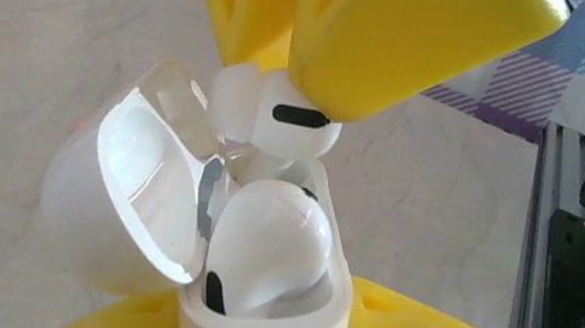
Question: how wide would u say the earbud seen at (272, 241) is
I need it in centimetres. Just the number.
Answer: 1.4

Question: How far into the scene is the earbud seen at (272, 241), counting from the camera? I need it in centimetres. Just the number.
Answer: 6.2

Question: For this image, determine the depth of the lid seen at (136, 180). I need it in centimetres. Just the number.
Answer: 6.4

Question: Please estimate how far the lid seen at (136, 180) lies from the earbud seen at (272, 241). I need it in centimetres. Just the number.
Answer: 1.7

